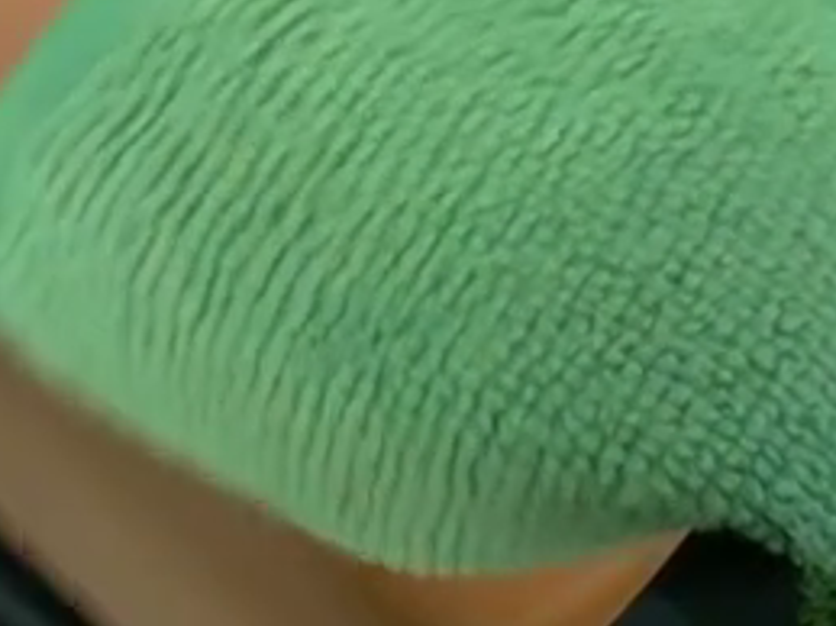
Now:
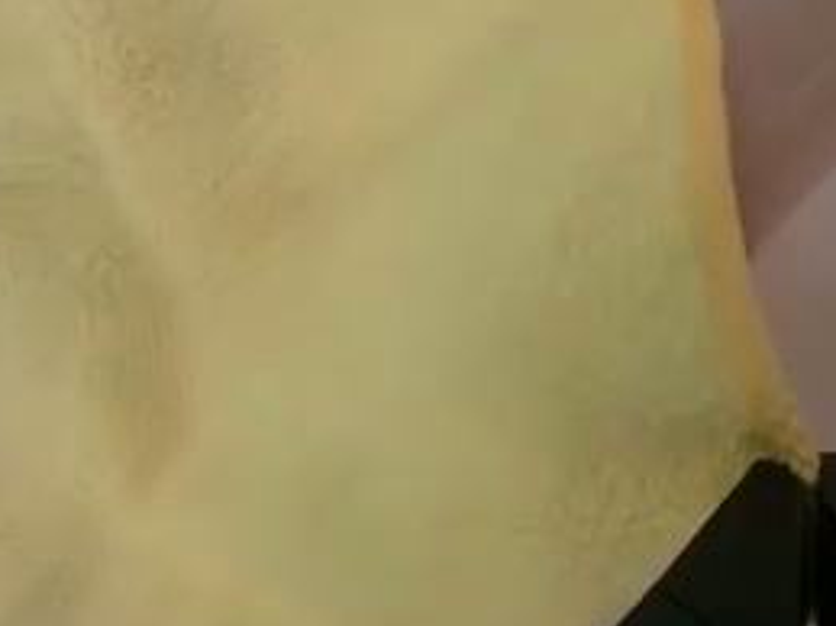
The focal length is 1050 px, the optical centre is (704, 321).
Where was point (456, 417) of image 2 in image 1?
out of view
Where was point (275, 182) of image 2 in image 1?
out of view
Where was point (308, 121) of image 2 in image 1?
out of view
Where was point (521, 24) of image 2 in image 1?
out of view
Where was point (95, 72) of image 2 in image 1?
out of view
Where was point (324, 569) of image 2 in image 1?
out of view
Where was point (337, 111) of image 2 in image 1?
out of view
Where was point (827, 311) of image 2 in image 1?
out of view
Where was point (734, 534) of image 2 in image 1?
on the gripper
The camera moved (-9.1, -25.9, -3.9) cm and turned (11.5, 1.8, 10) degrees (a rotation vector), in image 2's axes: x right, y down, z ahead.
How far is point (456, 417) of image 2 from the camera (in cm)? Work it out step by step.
Match in image 1: out of view, so can't triangulate
Depth: about 22.0 cm
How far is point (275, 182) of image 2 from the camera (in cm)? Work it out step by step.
Match in image 1: out of view, so can't triangulate
Depth: about 21.3 cm
